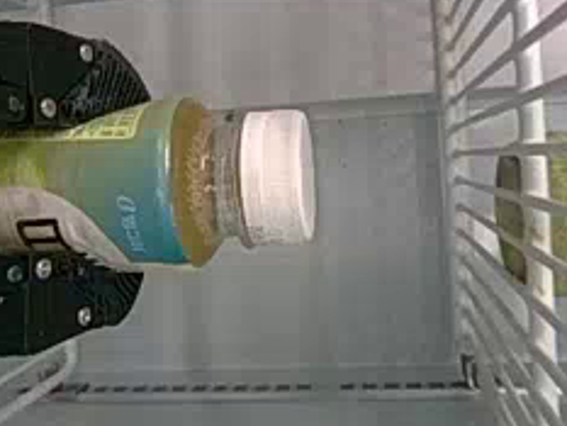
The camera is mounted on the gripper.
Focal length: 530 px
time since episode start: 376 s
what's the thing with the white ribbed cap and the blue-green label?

A drink bottle.

Estimate depth: the green white-capped bottle located at <132, 188>.

0.143 m

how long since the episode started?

It's been 376 s since the episode started.

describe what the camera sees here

A black gripper holds a white-capped bottle of yellowish liquid on its side above a pale surface, with a white wire rack on the right.

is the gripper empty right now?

No, it's holding something.

Depth ordering question: the spot at <541, 147> in front of the spot at <368, 312> relative to the camera? (Y/N)

Y

please estimate depth for the spot at <324, 390>

0.345 m

How far would I have to move to get from the green white-capped bottle located at <132, 188> to the spot at <368, 312> in a straight line?

0.260 m

